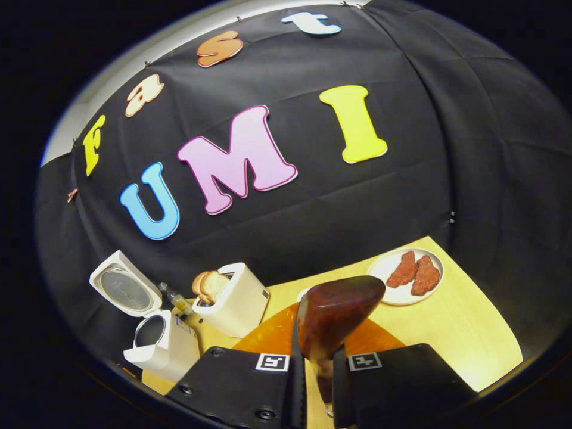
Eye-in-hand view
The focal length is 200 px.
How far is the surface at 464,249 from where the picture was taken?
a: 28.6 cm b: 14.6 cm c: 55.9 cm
c
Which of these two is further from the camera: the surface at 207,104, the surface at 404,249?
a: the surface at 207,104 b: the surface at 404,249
a
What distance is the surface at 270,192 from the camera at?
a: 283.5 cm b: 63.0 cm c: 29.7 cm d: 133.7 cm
b
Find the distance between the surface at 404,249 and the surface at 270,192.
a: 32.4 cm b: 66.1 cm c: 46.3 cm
c
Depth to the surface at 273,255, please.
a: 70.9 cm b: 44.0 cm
a
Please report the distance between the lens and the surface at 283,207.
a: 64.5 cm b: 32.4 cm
a
